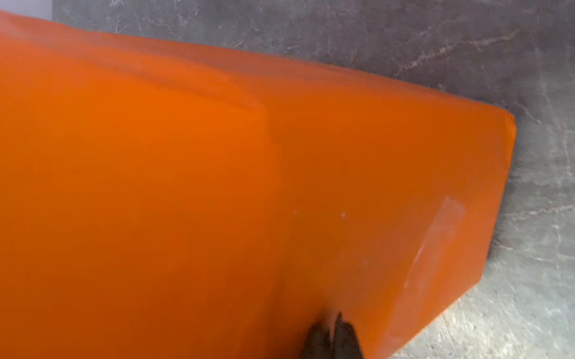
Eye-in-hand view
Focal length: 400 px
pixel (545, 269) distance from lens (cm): 16.8
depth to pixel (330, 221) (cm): 9.0
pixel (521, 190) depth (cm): 16.9
